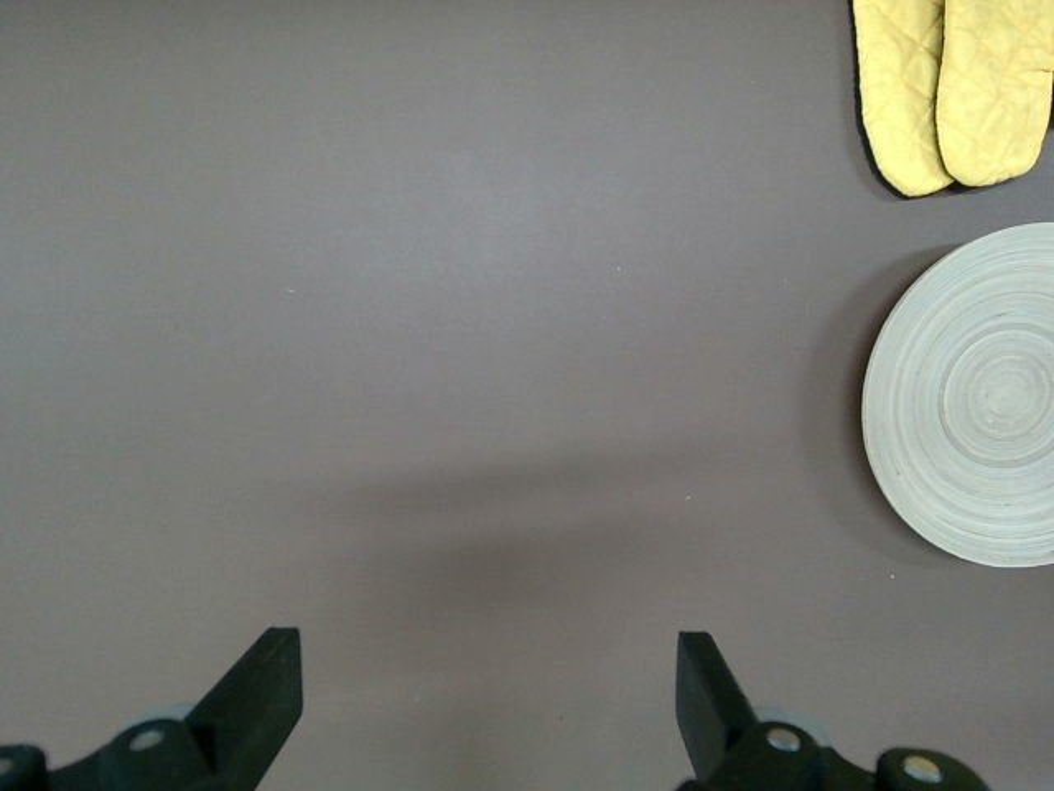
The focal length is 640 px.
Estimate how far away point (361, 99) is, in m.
0.521
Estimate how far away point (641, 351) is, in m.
0.555
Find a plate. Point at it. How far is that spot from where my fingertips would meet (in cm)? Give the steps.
Where the fingertips would meet: at (492, 644), depth ~ 16.4 cm
Plate: at (960, 369), depth ~ 54.6 cm
Forward = object depth - fingertip depth = 54.6 - 16.4 = 38.2 cm
Right of the fingertips ~ 38.0 cm
Down from the fingertips ~ -9.1 cm
Distance = sqrt(forward**2 + right**2 + down**2) = sqrt(38.2**2 + 38.0**2 + (-9.1)**2) = 54.6 cm
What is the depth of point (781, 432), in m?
0.569
